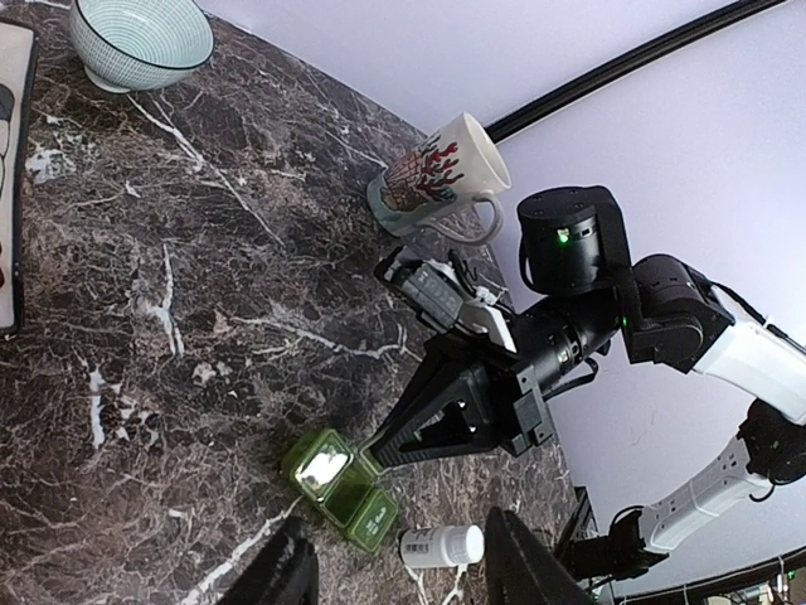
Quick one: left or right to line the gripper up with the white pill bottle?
right
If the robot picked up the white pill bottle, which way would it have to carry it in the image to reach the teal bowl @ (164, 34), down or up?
up
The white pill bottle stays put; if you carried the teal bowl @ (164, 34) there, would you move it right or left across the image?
right
